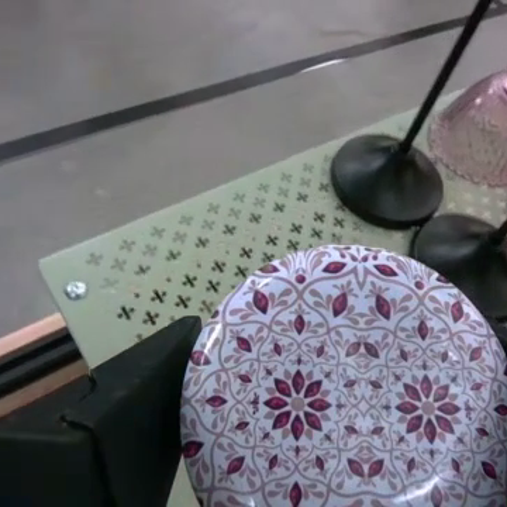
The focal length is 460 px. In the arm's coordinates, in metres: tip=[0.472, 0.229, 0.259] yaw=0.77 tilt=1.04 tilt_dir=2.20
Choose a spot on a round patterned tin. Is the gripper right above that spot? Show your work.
Round patterned tin: at (351, 379)
Going straight down, the gripper lands at: (337, 336)
Offset right in the image ≈ -0.005 m, ignoring height (the point only appears right of the landing spot because of the viewpoint)
Offset up in the image ≈ -0.021 m
Image right, in the arm's axes = (cos(yaw), sin(yaw)) = (cos(0.77), sin(0.77)) = (0.718, 0.696)
Image up, in the arm's axes = (-sin(yaw), cos(yaw)) = (-0.696, 0.718)
Move = offset right × image right + offset up × image up = -0.005 × (0.718, 0.696) + (-0.021) × (-0.696, 0.718) = (0.011, -0.019) m
Target = tip + move = (0.472, 0.229) + (0.011, -0.019) = (0.483, 0.210) m
Distance to move = √(0.011² + (-0.019)²) = 0.022 m
Lined up (within 0.02 m)? 0.022 ≥ 0.02, so no
